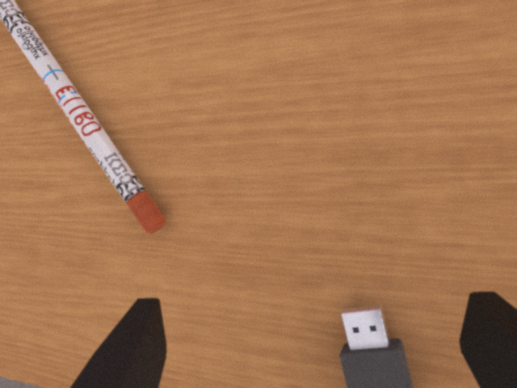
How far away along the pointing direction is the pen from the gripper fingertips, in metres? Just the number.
0.082

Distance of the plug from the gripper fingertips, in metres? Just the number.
0.043

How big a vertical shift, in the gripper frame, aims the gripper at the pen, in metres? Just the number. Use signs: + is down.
-0.025

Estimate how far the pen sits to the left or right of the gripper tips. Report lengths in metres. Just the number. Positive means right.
-0.080

